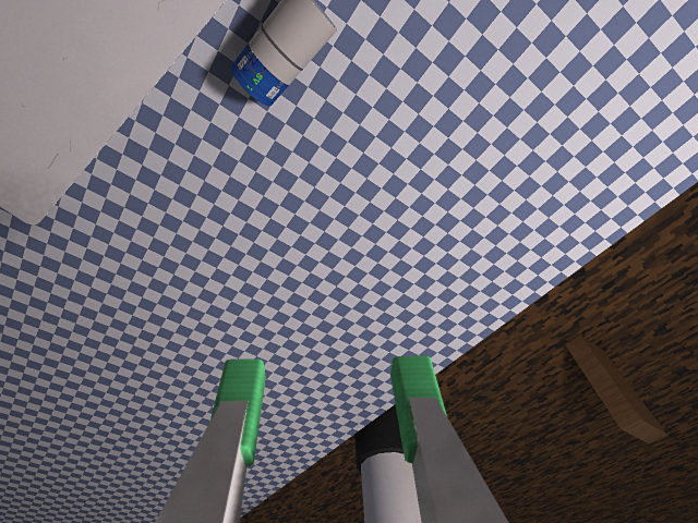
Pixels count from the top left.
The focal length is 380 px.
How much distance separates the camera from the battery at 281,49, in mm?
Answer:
214 mm.
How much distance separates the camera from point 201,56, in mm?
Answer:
242 mm.
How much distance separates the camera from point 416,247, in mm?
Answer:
341 mm.
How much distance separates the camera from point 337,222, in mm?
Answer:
322 mm.
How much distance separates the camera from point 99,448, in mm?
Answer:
523 mm.
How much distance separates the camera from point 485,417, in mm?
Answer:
1717 mm.
